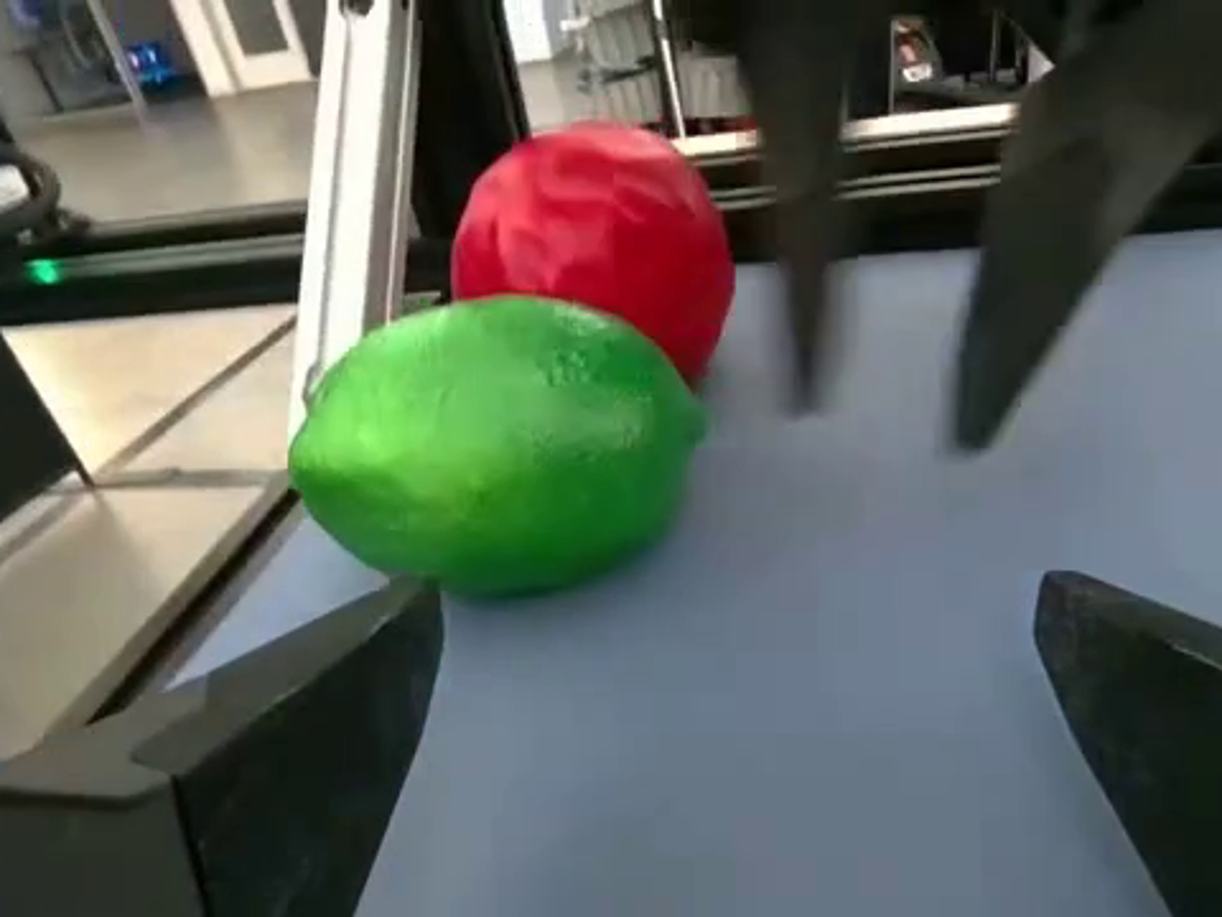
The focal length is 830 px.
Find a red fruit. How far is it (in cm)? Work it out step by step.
Location: (589, 230)
Edges: (475, 188), (732, 278)
Apparent span = √((732 − 475)² + (278 − 188)²) = 272 px
Real span ≈ 6.0 cm
Distance from the camera = focal length × real span / apparent span = 830 × 6.0 / 272 = 18.3 cm
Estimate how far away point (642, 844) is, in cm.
10.5
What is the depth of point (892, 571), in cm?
13.9
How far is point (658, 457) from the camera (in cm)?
14.0
